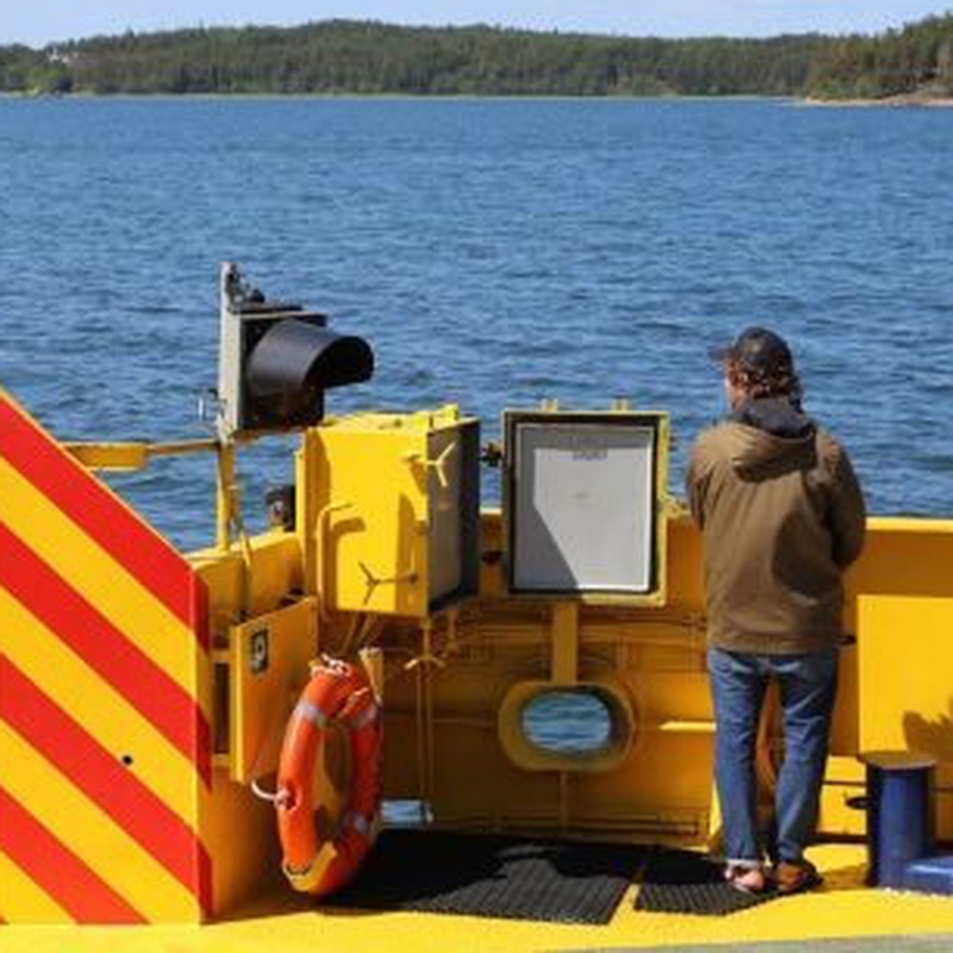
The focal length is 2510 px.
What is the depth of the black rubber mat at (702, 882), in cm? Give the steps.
Edge pixels: (638, 885), (769, 895)
True size ~ 36.3 cm
Size in pixels = sqrt((769 - 638)**2 + (895 - 885)**2) = 131 px
Depth = focal length * true size / size in pixels = 2510 * 36.3 / 131 = 695.5 cm
